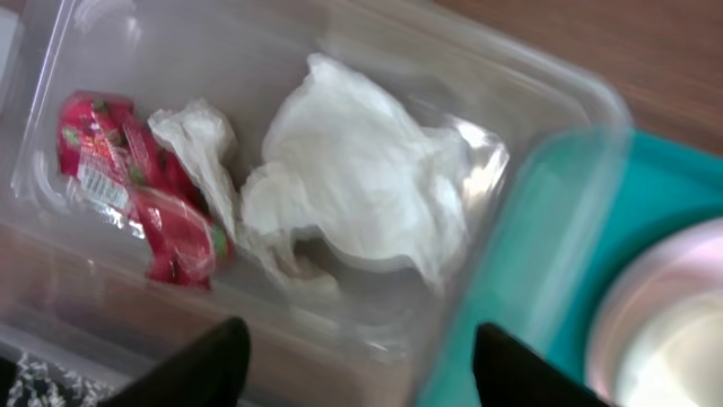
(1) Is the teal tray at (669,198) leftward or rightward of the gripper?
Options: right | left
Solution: right
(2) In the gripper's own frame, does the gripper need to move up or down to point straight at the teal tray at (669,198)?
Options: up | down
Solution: down
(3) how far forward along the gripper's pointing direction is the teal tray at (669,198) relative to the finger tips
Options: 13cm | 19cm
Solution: 13cm
